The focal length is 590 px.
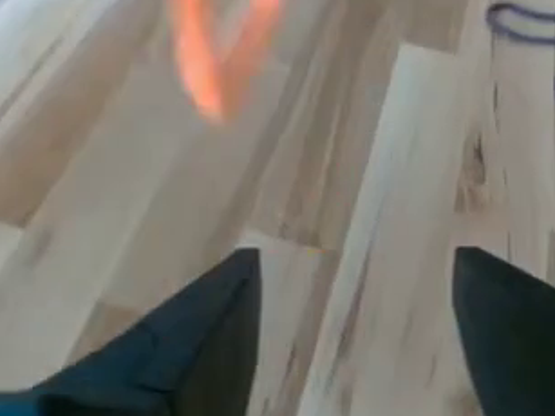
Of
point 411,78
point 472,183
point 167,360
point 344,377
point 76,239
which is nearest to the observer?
point 167,360

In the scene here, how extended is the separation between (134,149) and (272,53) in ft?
0.307

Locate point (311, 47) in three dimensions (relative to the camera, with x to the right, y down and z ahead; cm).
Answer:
(1.9, -8.9, 32.1)

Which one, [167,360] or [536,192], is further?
[536,192]

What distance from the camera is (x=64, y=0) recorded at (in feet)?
1.100

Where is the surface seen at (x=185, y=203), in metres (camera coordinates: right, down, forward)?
(-0.041, -0.002, 0.265)

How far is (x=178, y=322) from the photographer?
0.075 meters

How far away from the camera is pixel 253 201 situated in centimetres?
26.6

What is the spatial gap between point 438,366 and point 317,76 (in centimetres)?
16.0

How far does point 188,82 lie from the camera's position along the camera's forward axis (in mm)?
301

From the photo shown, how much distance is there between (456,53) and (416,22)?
32 mm

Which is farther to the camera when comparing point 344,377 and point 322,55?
point 322,55

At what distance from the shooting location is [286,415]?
0.712 feet

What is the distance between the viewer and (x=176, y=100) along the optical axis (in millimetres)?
297

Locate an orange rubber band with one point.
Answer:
(210,26)

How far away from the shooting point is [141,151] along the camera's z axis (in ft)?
0.917

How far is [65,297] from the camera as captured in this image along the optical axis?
0.786 feet

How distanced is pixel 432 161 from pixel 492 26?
0.114 m
